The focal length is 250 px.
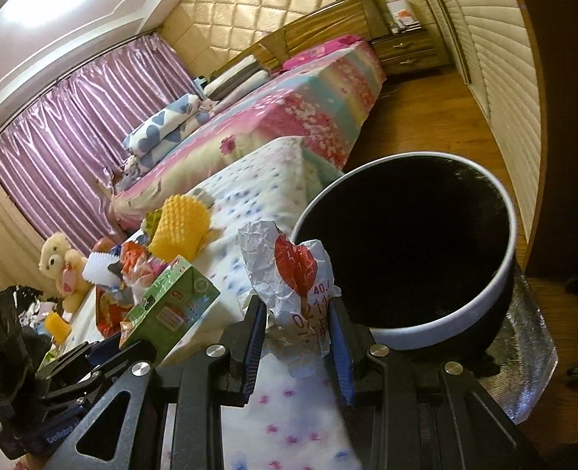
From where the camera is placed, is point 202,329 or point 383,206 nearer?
point 202,329

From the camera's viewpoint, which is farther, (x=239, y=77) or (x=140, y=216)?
(x=239, y=77)

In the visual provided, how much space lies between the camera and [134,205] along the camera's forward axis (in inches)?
51.19

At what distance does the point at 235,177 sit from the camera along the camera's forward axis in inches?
15.22

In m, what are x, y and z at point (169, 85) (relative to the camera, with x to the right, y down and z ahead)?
(-1.416, -1.757, 2.369)

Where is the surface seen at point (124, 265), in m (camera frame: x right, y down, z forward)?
(-0.233, 0.042, 0.303)

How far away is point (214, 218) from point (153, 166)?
160.1cm

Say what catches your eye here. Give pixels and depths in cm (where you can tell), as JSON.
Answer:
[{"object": "crumpled white wrapper", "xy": [289, 268], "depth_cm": 10.7}, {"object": "teddy bear", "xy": [61, 264]}, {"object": "black bin", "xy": [409, 243], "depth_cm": 26.6}]

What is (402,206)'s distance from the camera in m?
0.252

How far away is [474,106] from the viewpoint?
0.963 m

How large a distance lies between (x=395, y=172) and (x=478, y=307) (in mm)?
165

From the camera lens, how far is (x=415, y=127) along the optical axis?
1.091 m

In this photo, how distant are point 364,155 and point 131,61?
2.821 m

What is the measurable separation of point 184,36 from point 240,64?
1.499 m

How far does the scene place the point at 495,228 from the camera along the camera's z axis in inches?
6.14

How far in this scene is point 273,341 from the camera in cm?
10.7

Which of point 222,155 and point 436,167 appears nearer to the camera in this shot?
point 436,167

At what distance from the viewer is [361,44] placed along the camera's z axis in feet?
4.748
